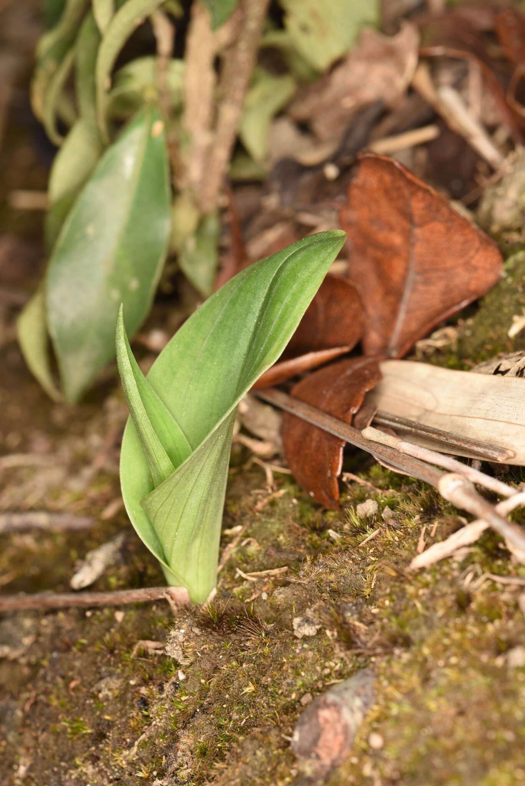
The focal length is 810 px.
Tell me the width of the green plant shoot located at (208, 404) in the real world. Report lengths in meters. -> My estimate is 0.022 m.
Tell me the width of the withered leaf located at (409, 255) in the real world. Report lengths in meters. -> My estimate is 0.038 m.
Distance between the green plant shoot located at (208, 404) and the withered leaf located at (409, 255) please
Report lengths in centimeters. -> Around 5.7 cm, point to point.
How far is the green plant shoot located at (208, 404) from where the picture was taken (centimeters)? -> Depth: 14.8 cm.
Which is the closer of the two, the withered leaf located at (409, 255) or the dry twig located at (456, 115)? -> That's the withered leaf.
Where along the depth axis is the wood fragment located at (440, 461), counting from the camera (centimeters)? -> The camera is 13.5 cm from the wood fragment located at (440, 461).
